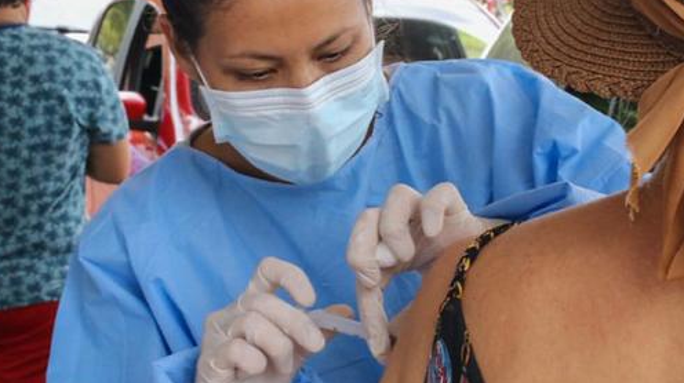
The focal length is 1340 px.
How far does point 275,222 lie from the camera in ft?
6.82

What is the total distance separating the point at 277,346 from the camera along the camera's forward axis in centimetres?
166

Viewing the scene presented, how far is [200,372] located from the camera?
5.68 ft

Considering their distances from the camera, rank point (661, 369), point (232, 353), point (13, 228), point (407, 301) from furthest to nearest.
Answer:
1. point (13, 228)
2. point (407, 301)
3. point (232, 353)
4. point (661, 369)

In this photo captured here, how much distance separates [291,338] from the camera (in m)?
1.68

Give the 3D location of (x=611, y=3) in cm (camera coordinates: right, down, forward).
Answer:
(26, -18, 126)

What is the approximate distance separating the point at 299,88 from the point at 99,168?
1.93 metres

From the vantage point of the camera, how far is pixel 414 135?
7.03 ft

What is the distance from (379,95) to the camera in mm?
2115

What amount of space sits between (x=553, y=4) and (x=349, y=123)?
74 cm

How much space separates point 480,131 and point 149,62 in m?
4.49

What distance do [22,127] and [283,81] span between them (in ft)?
5.63

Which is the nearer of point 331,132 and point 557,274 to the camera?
point 557,274

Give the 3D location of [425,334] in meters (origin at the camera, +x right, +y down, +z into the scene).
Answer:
(0.09, 0.15, 1.39)

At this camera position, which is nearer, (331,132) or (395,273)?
(395,273)

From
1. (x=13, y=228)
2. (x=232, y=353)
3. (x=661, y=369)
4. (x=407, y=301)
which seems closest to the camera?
(x=661, y=369)

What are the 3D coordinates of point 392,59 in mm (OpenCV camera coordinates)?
(152, -398, 4029)

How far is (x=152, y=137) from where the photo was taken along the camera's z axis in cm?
566

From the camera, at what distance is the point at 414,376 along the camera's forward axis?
139 centimetres

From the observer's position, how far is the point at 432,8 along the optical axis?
5594 mm

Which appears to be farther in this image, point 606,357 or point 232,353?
point 232,353

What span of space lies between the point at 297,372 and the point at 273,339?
0.54ft

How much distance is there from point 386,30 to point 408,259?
3.13 ft
